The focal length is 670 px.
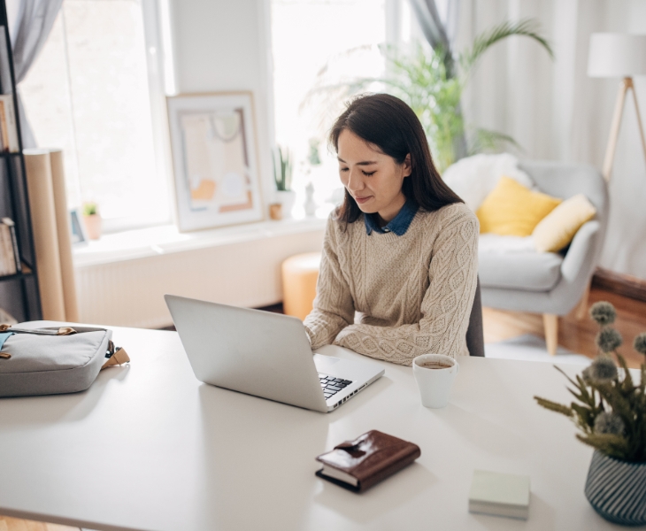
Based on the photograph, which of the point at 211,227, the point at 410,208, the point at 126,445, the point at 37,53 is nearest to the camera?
the point at 126,445

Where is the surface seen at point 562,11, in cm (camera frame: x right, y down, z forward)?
(151, -161, 420)

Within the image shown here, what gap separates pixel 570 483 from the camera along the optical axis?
3.19 feet

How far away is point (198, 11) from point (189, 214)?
1073 mm

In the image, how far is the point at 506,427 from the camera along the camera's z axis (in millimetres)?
1142

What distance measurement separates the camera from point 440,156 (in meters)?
4.05

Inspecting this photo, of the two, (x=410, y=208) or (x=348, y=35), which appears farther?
(x=348, y=35)

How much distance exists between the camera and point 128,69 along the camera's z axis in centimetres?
355

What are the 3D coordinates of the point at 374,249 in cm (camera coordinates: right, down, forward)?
(14, -4, 175)

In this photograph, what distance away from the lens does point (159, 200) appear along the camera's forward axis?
3.79 m

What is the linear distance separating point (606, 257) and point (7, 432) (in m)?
3.91

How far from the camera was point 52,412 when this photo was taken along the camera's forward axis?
1.26m

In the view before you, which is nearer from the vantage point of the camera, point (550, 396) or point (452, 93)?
point (550, 396)

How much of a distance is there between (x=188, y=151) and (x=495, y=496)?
2.99m

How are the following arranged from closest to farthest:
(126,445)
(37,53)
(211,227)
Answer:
1. (126,445)
2. (37,53)
3. (211,227)

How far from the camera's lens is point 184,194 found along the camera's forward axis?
3.61 meters

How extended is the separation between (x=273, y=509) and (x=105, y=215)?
3015 mm

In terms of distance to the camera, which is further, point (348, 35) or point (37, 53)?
point (348, 35)

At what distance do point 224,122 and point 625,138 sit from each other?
2422mm

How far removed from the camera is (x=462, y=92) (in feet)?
14.1

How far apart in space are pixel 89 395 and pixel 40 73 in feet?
8.27

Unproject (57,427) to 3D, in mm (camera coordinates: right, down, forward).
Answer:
(-478, 293, 1200)

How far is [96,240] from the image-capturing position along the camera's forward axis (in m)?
3.52
